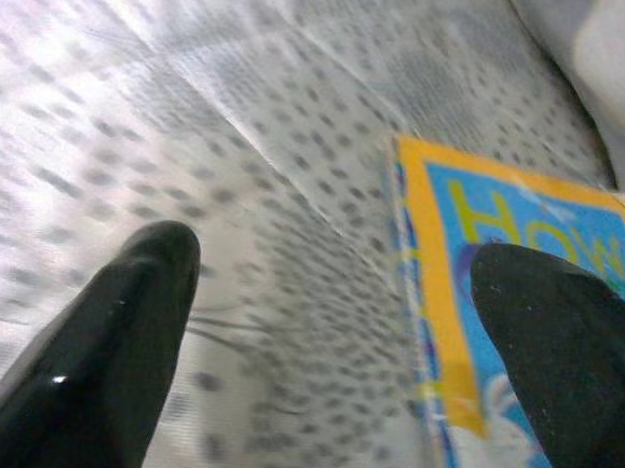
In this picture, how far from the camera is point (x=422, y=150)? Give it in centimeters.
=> Roughly 23.4 centimeters.
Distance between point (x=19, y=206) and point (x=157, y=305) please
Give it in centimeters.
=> Best guess: 10.8 centimeters.
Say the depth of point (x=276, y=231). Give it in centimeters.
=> Estimated at 17.6 centimeters.
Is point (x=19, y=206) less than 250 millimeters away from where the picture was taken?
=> yes
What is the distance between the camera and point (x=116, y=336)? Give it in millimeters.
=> Looks like 62 millimeters.
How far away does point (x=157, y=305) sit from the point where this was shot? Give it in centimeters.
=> About 7.4 centimeters.
